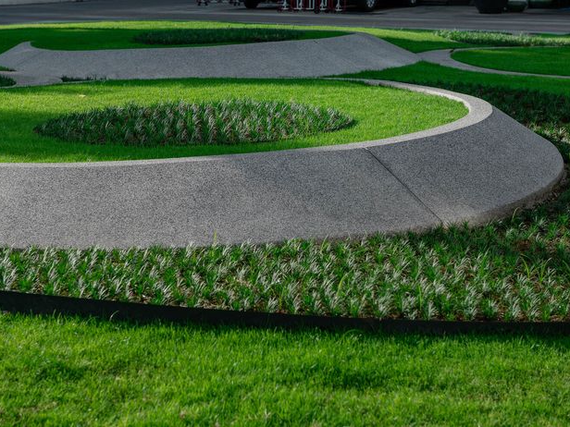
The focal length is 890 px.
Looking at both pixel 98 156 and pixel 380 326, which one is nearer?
pixel 380 326

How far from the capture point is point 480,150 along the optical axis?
7.80 meters

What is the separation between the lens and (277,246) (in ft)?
20.6

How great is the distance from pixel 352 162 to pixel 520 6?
29.9m

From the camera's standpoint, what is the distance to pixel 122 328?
4.97m

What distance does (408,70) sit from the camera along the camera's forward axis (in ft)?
49.8

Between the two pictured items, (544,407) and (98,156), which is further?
(98,156)

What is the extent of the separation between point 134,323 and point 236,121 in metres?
3.88

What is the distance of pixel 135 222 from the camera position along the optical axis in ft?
20.4

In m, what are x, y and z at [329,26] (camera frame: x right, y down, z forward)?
(1.19, -4.96, 23.45)

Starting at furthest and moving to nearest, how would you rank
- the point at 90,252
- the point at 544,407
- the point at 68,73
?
the point at 68,73, the point at 90,252, the point at 544,407

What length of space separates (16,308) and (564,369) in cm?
309

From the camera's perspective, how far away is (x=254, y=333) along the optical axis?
4963 mm

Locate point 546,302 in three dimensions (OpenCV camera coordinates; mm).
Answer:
(1631, 557, 5542)

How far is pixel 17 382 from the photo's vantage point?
4.31m

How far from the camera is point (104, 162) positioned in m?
6.65

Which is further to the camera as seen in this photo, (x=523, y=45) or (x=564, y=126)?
(x=523, y=45)

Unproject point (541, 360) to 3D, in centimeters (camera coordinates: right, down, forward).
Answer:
(137, 79, 474)

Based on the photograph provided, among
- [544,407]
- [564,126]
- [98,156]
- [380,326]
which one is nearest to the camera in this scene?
[544,407]

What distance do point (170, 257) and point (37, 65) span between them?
9.84 m

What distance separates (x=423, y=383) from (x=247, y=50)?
10.6 meters

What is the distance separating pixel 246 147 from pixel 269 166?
0.97 metres

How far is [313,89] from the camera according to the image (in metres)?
11.5
